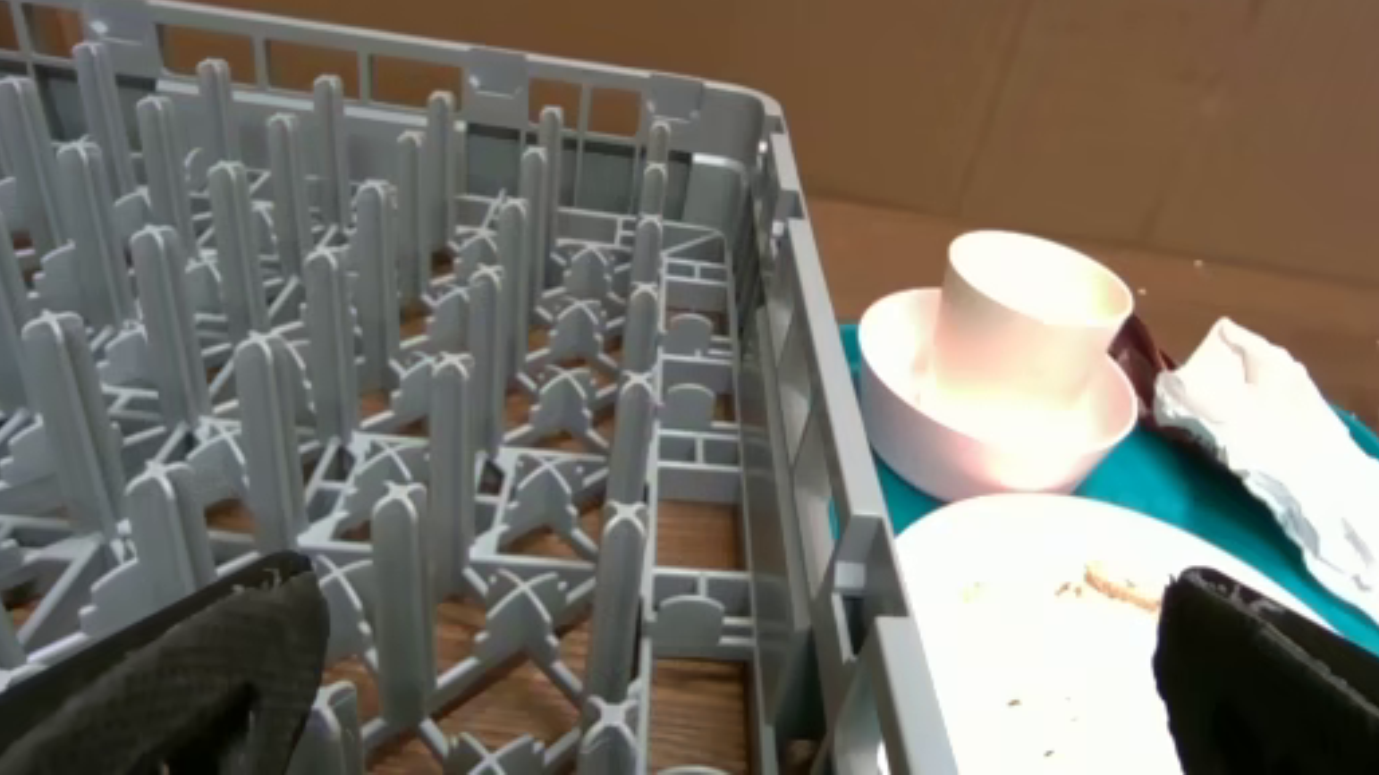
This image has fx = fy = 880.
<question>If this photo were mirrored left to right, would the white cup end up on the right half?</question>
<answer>No</answer>
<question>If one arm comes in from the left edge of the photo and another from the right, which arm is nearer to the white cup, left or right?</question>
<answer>Right</answer>
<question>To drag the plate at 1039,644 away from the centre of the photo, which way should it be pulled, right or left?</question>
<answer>Right</answer>
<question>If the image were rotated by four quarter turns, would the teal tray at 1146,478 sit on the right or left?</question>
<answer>Right</answer>
